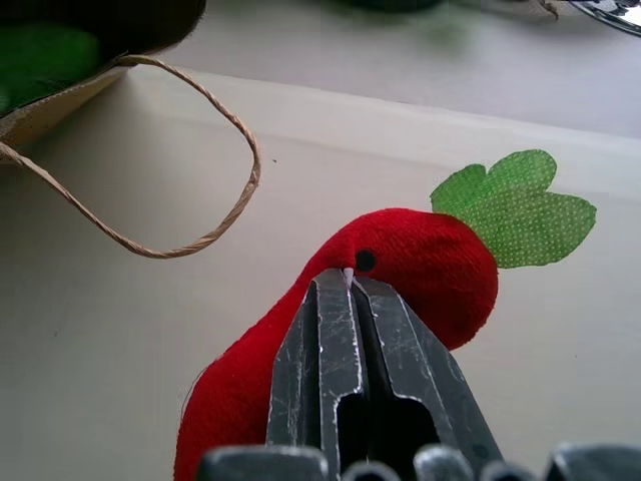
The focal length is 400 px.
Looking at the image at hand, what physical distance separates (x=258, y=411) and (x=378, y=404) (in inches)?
1.12

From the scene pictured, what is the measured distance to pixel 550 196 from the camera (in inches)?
3.96

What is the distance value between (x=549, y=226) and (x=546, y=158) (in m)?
0.018

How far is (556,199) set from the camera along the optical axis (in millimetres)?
100

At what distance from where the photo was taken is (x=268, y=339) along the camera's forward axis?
92 millimetres

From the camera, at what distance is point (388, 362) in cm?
6.3

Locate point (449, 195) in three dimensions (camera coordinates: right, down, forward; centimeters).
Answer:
(3.7, -1.2, 10.9)

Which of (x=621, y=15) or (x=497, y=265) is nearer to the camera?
(x=497, y=265)

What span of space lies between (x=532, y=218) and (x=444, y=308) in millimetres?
34

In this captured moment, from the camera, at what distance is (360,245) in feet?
0.332

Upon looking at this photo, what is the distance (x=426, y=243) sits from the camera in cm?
9.8

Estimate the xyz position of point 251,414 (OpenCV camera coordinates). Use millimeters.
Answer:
(-13, 35, 79)

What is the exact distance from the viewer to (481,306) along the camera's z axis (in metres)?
0.097

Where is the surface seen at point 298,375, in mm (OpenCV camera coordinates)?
(-3, 22, 63)

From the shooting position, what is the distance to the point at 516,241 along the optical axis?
0.342ft

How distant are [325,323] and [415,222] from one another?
0.145 ft

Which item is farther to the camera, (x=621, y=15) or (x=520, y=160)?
(x=621, y=15)

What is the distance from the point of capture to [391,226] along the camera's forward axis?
103mm

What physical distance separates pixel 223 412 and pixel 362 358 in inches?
1.44

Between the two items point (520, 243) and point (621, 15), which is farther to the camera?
point (621, 15)

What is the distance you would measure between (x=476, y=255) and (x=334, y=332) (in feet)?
0.158
